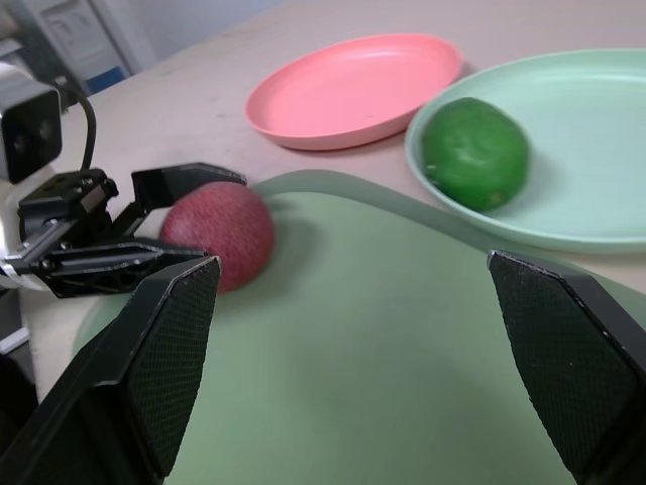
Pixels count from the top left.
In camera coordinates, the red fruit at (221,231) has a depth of 19.9 centimetres.
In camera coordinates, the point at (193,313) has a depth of 8.3 centimetres.
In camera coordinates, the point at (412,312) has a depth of 19.0 centimetres.
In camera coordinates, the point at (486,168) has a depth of 20.8 centimetres.
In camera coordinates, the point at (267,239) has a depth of 21.7 centimetres.
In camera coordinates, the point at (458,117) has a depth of 21.9 centimetres.
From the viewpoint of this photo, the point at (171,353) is 7.0 centimetres away.
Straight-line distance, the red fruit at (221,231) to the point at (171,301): 13.0 centimetres.
